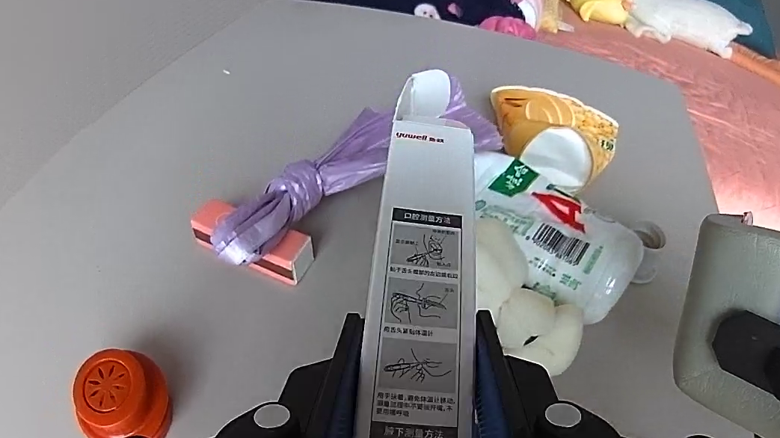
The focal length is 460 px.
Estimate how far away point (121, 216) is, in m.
0.240
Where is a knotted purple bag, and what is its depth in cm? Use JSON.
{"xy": [299, 192], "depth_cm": 21.6}
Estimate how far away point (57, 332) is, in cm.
18.0
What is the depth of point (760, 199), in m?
0.791
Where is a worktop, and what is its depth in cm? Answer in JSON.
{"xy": [45, 199], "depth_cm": 24.0}
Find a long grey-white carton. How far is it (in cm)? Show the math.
Location: (422, 349)
Edge pixels: (361, 350), (472, 357)
Span in the image = √((472 − 361)² + (357 − 350)²) = 111 px
Real span ≈ 2.5 cm
Depth = focal length × real span ÷ span in the image = 460 × 2.5 ÷ 111 = 10.4 cm
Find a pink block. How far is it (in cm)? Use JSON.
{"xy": [262, 253], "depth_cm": 19.3}
